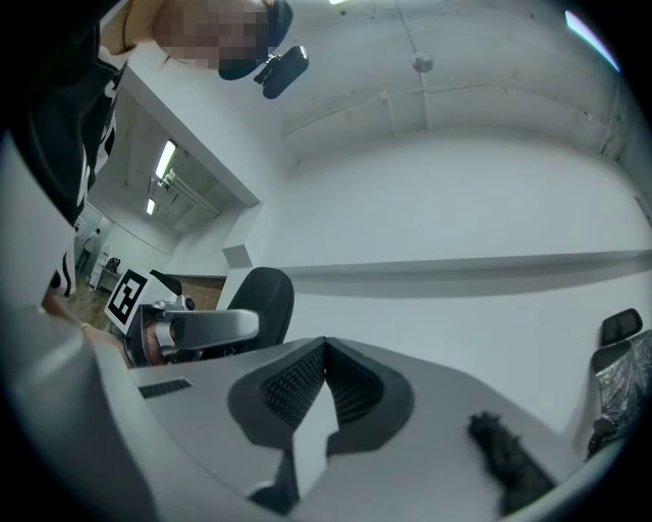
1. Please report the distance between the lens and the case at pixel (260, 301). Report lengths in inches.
5.8
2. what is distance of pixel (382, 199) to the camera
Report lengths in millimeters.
972
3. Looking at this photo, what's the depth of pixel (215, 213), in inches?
116.3
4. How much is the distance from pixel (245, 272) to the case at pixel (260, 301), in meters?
1.244
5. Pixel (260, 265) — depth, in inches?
46.9
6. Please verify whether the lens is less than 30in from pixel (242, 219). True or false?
False.
